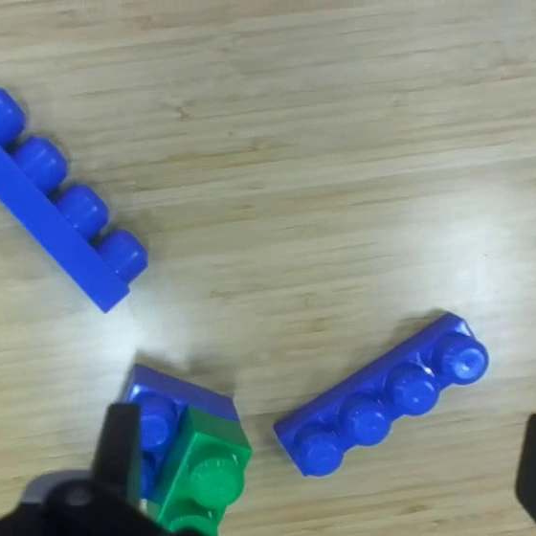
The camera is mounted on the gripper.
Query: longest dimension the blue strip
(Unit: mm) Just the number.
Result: 122
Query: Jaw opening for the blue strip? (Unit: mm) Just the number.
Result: 35
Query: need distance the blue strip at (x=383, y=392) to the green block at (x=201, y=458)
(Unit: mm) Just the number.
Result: 123
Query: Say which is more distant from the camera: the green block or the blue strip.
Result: blue strip
